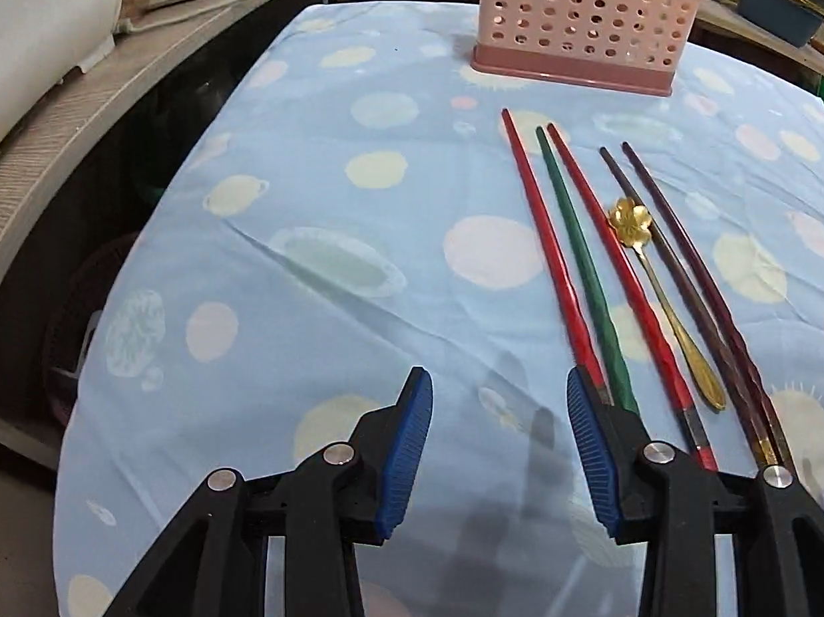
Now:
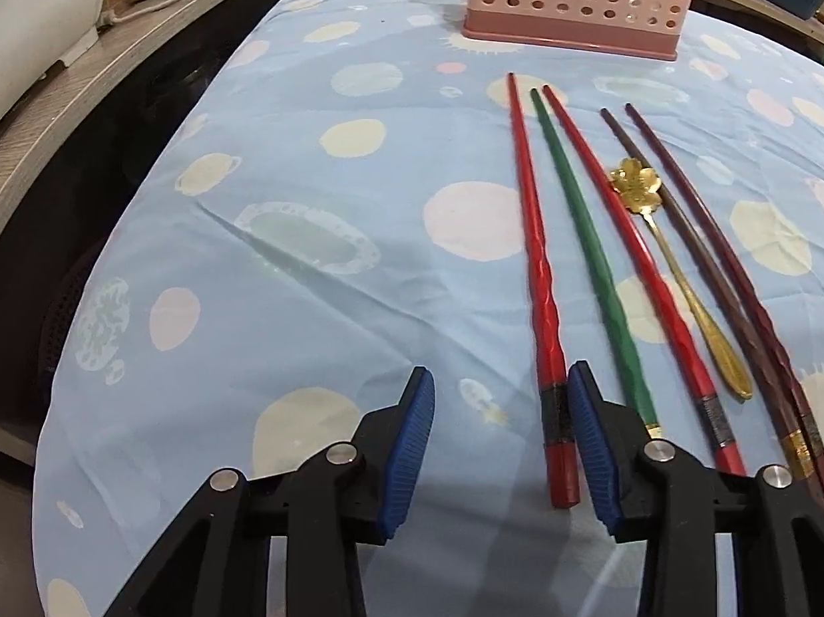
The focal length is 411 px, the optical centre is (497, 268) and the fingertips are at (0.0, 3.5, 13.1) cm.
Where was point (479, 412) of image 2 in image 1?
[495, 417]
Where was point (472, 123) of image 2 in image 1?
[484, 159]
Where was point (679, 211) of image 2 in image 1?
[667, 245]
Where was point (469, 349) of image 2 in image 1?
[487, 364]
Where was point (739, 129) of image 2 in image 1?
[726, 165]
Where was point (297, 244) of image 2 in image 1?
[330, 268]
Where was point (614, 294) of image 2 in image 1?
[607, 319]
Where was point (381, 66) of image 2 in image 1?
[397, 97]
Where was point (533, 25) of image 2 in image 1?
[539, 61]
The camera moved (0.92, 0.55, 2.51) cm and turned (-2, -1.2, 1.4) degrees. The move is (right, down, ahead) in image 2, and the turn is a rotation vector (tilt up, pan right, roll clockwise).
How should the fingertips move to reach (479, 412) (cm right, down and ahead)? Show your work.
In image 1: (495, 417)
Lens distortion: small
Corrected for the turn = (495, 417) rotated by (2, 1.2, -1.4) degrees = (507, 401)
Parallax in x = 507 - 479 = 28 px
Pixels from centre = 507 - 497 = 10 px
Depth = (focal length * move right - pixels from centre * move ahead) / parallax = (411 * 0.92 - 10 * 2.51) / 28 = (378.12 - 25.1) / 28 = 353.02 / 28 = 12.6 cm
Right of the camera ≈ -0.6 cm
Down from the camera ≈ 4.6 cm
Offset = (right, down, depth) - fingertips = (-0.6, 4.6, 12.6) - (0.0, 3.5, 13.1) = (-0.6, 1.1, -0.5) cm
Is that point where the fingertips would close? yes
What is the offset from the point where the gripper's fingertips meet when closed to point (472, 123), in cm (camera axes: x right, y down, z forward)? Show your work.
In image 1: (484, 159)
Lens distortion: too large to triangulate
Depth ≈ 21.3 cm
Right of the camera ≈ -1.3 cm
Down from the camera ≈ -7.9 cm
Offset = (right, down, depth) - fingertips = (-1.3, -7.9, 21.3) - (0.0, 3.5, 13.1) = (-1.3, -11.4, 8.2) cm
Is that point where the fingertips would close? no
